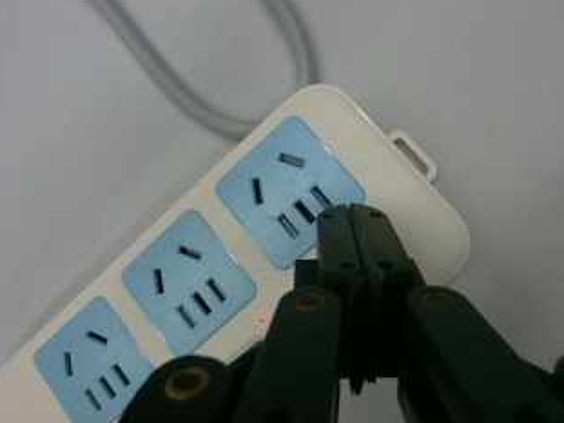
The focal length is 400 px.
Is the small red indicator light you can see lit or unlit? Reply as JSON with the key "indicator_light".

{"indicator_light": "lit"}

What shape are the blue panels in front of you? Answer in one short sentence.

They are squares with rounded corners.

So how far is the point at 245,120 from the white power strip at pixel 187,282?

2.6 inches

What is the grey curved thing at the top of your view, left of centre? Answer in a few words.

A grey cable

Say which is nearer to the lens: the point at 149,258 or the point at 245,120.

the point at 149,258

